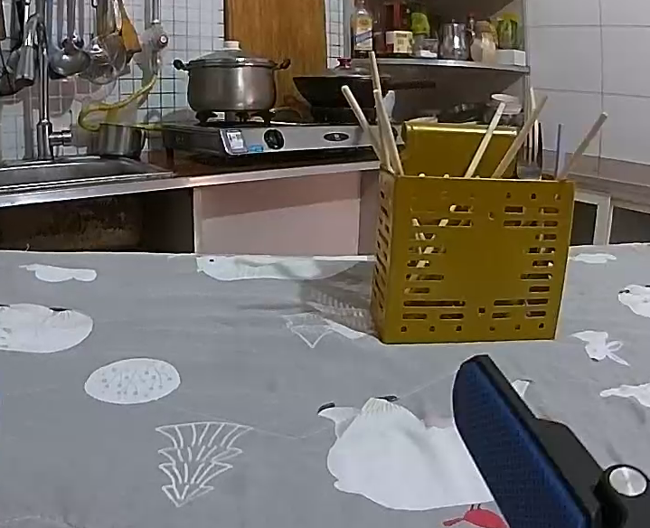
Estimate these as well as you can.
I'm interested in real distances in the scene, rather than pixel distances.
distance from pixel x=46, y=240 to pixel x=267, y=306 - 81 centimeters
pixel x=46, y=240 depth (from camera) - 108 centimeters
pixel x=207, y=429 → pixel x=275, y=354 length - 11 centimeters
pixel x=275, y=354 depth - 40 centimeters
